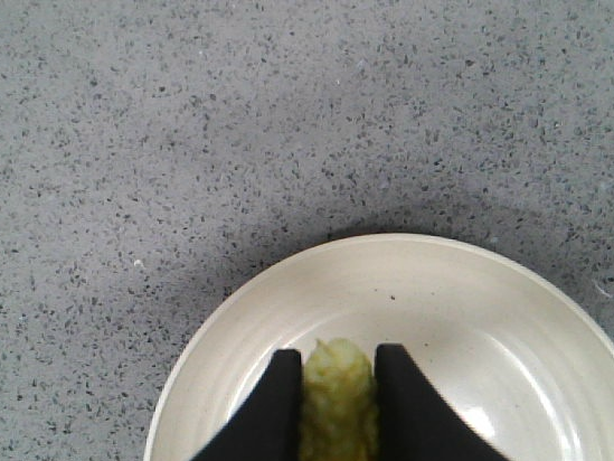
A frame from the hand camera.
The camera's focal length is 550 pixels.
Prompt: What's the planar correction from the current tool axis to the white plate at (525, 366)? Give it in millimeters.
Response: Shift 79 millimeters to the right and 57 millimeters down.

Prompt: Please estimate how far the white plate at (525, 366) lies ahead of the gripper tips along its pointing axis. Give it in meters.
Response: Still 0.09 meters.

